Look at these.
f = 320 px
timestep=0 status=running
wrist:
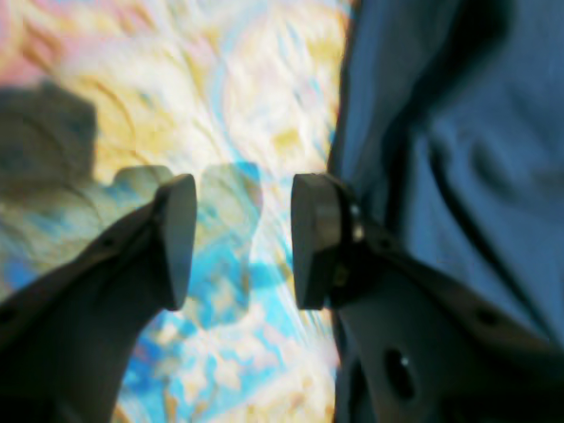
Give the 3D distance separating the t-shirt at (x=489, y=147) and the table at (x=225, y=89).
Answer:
0.154 metres.
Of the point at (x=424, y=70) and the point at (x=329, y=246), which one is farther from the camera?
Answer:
The point at (x=424, y=70).
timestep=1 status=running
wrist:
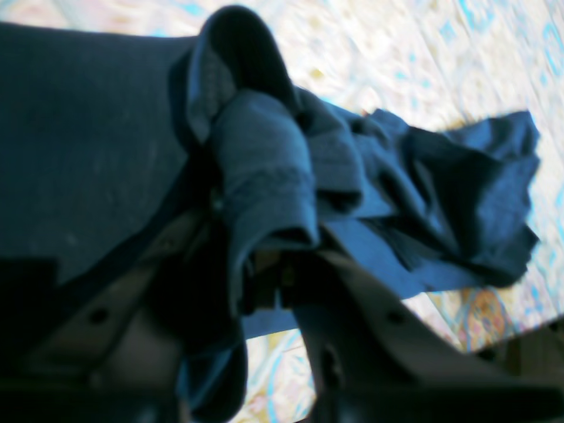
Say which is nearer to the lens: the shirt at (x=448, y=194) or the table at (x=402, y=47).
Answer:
The shirt.
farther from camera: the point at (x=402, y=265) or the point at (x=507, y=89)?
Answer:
The point at (x=507, y=89).
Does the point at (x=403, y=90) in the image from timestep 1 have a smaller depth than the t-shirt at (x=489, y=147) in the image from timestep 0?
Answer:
Nope.
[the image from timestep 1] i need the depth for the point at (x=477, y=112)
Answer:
0.396 metres.
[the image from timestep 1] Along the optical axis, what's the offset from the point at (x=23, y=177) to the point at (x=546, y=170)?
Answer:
0.361 metres.
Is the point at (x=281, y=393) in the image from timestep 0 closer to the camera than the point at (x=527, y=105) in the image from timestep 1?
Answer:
Yep.
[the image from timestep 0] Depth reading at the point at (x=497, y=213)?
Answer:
0.194 metres.
